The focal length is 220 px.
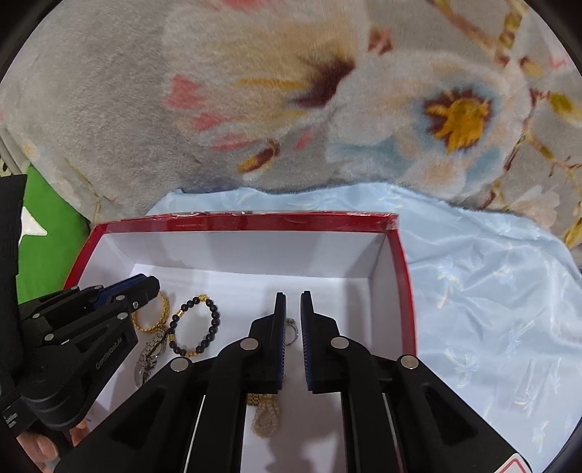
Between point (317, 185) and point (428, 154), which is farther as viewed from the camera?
point (317, 185)

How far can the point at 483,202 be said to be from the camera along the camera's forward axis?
0.702ft

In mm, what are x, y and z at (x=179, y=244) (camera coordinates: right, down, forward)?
(-112, 0, 205)

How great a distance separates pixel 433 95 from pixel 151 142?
0.903 feet

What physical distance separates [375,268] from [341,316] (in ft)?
0.174

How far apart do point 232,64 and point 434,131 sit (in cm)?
17.3

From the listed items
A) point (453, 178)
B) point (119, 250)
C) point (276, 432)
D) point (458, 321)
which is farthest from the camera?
point (119, 250)

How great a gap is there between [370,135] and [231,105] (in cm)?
12.3

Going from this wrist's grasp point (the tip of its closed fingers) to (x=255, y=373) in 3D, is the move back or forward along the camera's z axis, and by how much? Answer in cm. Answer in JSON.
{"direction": "back", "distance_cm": 6.1}

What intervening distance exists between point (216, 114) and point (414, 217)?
206 millimetres

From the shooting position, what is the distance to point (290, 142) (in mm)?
191

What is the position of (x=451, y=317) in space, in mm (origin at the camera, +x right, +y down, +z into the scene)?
(153, 70, 169)

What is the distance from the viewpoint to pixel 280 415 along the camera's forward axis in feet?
0.488

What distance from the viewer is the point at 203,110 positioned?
0.161 m

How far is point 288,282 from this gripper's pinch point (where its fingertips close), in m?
0.094

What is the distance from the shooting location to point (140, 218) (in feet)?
0.621

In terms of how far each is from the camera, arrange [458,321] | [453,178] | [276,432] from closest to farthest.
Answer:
[276,432] → [458,321] → [453,178]

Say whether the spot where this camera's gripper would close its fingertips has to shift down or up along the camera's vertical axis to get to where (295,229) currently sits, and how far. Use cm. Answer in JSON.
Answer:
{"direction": "up", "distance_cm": 4.8}

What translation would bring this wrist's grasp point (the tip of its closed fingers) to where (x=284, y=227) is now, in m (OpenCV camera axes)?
(-0.007, -0.049, 0.037)

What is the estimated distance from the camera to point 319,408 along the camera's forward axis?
0.490 ft

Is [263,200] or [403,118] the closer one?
[403,118]

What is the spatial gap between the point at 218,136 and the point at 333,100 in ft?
0.361

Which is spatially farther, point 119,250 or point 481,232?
point 119,250

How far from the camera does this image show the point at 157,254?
0.233m

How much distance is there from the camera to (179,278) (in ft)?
0.802

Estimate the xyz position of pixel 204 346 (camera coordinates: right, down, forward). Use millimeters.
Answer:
(-85, 99, 192)

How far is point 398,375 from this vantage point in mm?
61
